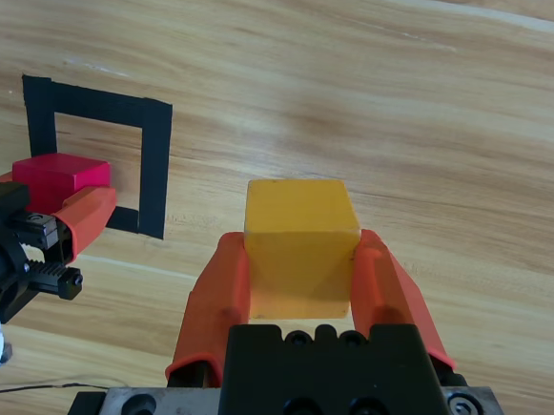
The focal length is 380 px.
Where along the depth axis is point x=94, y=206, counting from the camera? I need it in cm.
22.2

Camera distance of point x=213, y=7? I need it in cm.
22.7

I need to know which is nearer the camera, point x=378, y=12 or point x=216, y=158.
point x=378, y=12

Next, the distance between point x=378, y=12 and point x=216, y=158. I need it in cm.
13.5

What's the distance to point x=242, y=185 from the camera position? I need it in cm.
26.8

